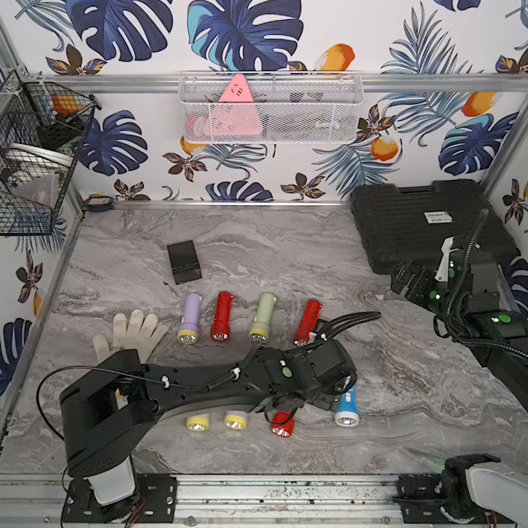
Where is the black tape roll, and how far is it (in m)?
(95, 202), 1.232 m
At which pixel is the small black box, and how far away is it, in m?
(183, 256), 1.074 m
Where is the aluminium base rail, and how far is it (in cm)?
(237, 503), 77.3 cm
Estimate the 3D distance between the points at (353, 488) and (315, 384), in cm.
30.8
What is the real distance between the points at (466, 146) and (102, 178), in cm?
102.3
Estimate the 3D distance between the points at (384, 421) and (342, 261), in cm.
41.6
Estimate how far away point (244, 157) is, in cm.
116.0
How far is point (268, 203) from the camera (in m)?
1.275
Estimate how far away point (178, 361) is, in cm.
93.9
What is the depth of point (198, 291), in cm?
105.2
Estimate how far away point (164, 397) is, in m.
0.464
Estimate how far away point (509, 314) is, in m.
0.591
